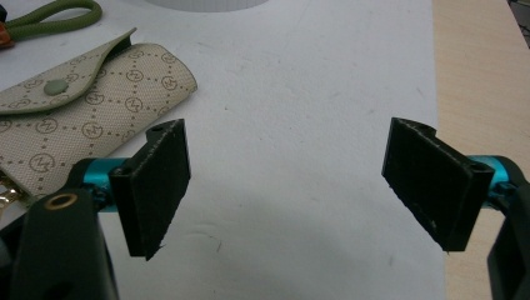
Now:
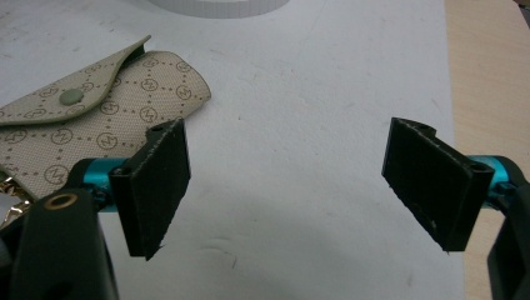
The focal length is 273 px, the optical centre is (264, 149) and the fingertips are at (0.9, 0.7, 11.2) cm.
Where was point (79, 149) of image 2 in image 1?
[64, 138]
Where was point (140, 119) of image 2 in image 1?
[125, 109]
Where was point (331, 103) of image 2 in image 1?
[317, 92]
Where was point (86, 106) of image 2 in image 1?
[71, 96]
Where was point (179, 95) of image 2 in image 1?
[165, 86]
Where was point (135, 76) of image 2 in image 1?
[120, 68]
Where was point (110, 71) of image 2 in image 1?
[95, 62]
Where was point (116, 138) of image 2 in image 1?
[102, 127]
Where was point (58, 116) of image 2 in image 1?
[42, 106]
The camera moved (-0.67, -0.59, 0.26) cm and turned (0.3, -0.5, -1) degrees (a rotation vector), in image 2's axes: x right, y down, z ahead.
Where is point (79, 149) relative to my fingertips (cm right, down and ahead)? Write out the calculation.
Match in image 1: (64, 138)
Lens distortion: small
Corrected for the turn = (64, 138) rotated by (-0.3, 0.5, 1) degrees = (68, 136)
Shift in y = 136 − 149 = -13 px
Pixels from centre = 136 − 149 = -13 px
Depth = (focal length × move down − pixels from centre × move ahead) ÷ shift = (273 × (-0.59) − (-13) × 0.26) ÷ (-13) = (-161.07 − (-3.38)) ÷ (-13) = -157.69 ÷ (-13) = 12.1 cm
Right of the camera = (x − centre x) × depth ÷ focal length = (79 − 264) × 12.1 ÷ 273 = -8.2 cm
Down from the camera = (y − centre y) × depth ÷ focal length = (149 − 149) × 12.1 ÷ 273 = 0.0 cm
Offset = (right, down, depth) − fingertips = (-8.2, 0.0, 12.1) − (0.9, 0.7, 11.2) = (-9.1, -0.7, 0.9) cm
Is that point where the fingertips would close? no
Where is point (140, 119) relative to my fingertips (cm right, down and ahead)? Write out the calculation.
Match in image 1: (125, 109)
Lens distortion: small
Corrected for the turn = (125, 109) rotated by (-0.3, 0.5, 1) degrees = (129, 108)
Shift in x = 129 − 140 = -11 px
Pixels from centre = 129 − 264 = -135 px
Depth = (focal length × move right − pixels from centre × move ahead) ÷ shift = (273 × (-0.67) − (-135) × 0.26) ÷ (-11) = (-182.91 − (-35.1)) ÷ (-11) = -147.81 ÷ (-11) = 13.4 cm
Right of the camera = (x − centre x) × depth ÷ focal length = (140 − 264) × 13.4 ÷ 273 = -6.1 cm
Down from the camera = (y − centre y) × depth ÷ focal length = (119 − 149) × 13.4 ÷ 273 = -1.5 cm
Offset = (right, down, depth) − fingertips = (-6.1, -1.5, 13.4) − (0.9, 0.7, 11.2) = (-7.0, -2.2, 2.2) cm
Is that point where the fingertips would close? no
